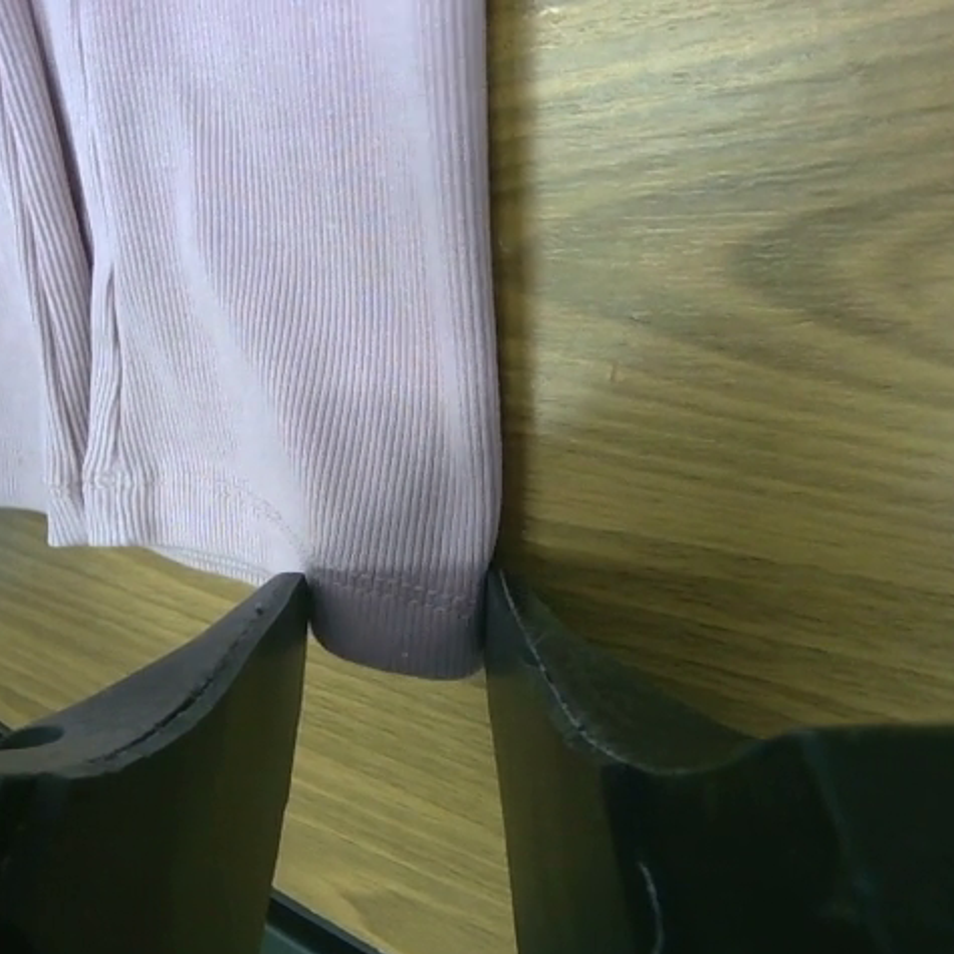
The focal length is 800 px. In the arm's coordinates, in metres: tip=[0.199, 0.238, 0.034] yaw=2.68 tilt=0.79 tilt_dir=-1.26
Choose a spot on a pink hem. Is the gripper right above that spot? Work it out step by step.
Pink hem: pixel (402, 627)
Where the gripper would land: (393, 590)
Error right in the image ≈ 0.003 m
Error up in the image ≈ -0.006 m
Image right, in the arm's axes = (cos(yaw), sin(yaw)) = (cos(2.68), sin(2.68)) = (-0.895, 0.445)
Image up, in the arm's axes = (-sin(yaw), cos(yaw)) = (-0.445, -0.895)
Move = error right * image right + error up * image up = 0.003 * (-0.895, 0.445) + (-0.006) * (-0.445, -0.895) = (0.000, 0.007) m
Goal = tip + move = (0.199, 0.238) + (0.000, 0.007) = (0.199, 0.245) m
Length of the move = sqrt(0.000^2 + 0.007^2) = 0.007 m
Lined up (within 0.02 m)? 0.007 < 0.02, so yes
